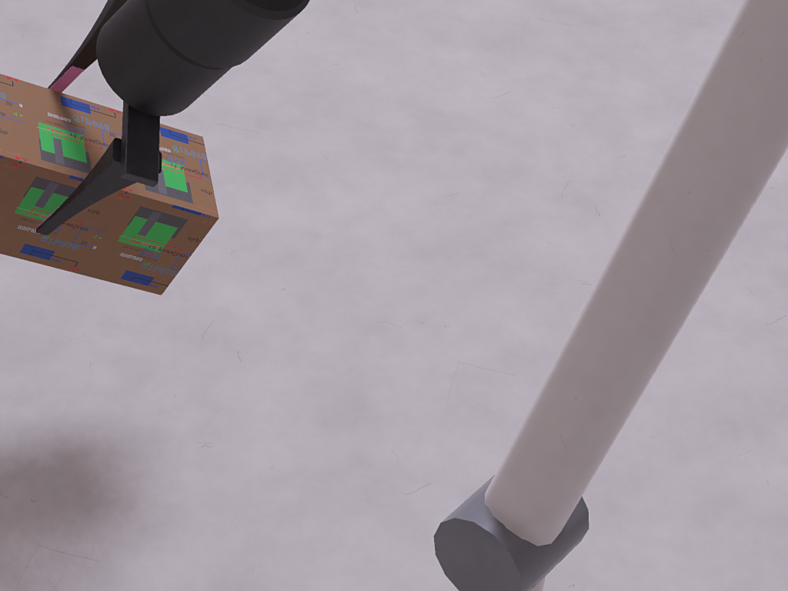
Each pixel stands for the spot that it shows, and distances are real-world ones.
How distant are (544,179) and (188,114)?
0.957ft

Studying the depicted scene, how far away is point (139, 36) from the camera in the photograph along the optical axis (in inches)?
37.91

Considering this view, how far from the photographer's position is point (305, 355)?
1.35 m

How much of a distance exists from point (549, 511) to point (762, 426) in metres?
0.43

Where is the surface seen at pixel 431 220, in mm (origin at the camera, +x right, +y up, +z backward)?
(29, 58, -1476)

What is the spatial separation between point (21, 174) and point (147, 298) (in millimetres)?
322

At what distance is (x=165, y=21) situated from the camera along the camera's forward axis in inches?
37.12

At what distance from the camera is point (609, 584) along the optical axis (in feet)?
3.97

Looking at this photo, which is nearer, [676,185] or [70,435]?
[676,185]

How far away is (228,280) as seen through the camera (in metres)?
1.40

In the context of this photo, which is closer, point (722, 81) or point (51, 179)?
point (722, 81)

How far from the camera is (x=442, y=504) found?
125.0 cm

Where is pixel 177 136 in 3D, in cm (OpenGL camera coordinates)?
(-13.0, 9.5, -115.4)

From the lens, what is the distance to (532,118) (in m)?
1.59

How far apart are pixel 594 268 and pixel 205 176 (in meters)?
0.41

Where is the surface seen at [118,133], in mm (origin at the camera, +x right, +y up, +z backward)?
(-161, 95, -1124)

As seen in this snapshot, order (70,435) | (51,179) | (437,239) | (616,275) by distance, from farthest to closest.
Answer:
(437,239), (70,435), (51,179), (616,275)

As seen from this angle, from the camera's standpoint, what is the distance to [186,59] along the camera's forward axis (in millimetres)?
958

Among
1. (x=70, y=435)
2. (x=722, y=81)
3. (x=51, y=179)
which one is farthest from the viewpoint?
(x=70, y=435)

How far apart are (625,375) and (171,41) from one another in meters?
0.28

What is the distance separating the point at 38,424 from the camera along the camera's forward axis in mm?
1274

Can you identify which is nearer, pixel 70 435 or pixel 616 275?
pixel 616 275

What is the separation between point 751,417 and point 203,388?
0.38m
